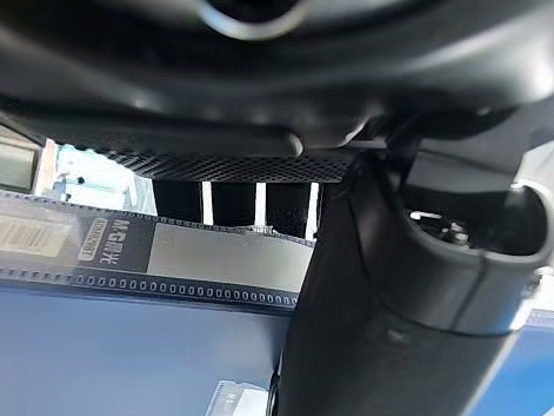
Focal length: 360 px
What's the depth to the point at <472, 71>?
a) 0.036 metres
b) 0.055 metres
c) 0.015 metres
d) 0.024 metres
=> b) 0.055 metres
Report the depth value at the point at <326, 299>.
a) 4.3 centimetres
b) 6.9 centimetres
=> b) 6.9 centimetres
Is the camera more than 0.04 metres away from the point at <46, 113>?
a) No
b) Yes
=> b) Yes
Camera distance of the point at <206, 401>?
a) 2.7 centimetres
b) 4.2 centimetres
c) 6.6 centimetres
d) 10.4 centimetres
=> d) 10.4 centimetres
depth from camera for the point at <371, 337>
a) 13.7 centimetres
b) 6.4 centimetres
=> b) 6.4 centimetres
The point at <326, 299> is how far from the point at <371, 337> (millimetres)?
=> 11 millimetres.
